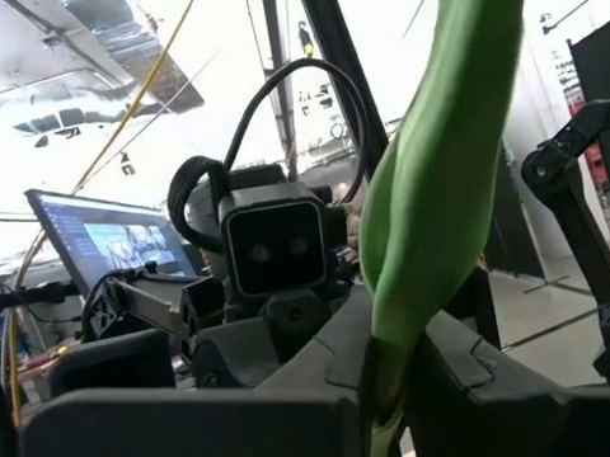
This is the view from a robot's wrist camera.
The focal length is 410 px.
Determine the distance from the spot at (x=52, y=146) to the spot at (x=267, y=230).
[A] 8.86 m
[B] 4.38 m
B

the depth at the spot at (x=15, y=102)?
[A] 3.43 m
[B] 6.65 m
A

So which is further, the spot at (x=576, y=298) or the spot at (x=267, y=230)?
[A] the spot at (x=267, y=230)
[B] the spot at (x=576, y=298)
B

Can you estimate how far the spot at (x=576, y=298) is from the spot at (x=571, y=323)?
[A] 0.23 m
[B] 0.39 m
B

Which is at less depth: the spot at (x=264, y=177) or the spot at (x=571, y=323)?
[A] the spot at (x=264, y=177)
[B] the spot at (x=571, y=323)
A

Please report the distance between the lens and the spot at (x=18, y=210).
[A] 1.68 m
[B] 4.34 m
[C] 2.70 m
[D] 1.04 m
B

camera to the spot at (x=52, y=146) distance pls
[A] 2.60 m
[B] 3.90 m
B

